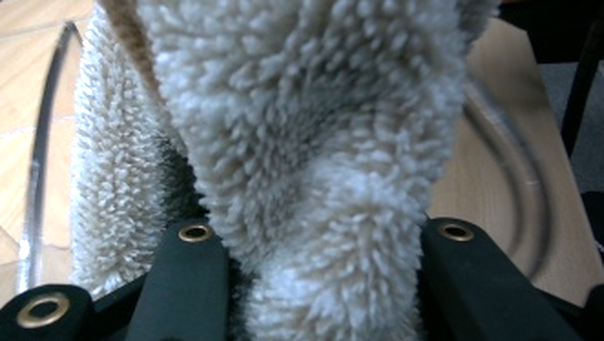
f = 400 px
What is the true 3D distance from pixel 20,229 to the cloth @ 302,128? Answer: 24.7 cm
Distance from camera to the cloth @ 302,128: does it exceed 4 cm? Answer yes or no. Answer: yes
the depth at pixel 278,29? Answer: 5.6 cm
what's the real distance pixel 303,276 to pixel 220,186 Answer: 2.1 cm
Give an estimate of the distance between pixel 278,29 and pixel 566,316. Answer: 6.8 cm
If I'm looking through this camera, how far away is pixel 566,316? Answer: 7.0 cm
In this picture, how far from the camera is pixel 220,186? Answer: 6.7 cm
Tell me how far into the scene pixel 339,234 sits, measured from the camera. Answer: 6.4 cm
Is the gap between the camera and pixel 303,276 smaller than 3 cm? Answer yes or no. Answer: no
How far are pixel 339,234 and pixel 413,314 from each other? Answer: 2.2 cm
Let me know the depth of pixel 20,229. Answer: 23.4 cm
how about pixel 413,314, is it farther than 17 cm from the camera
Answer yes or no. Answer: no
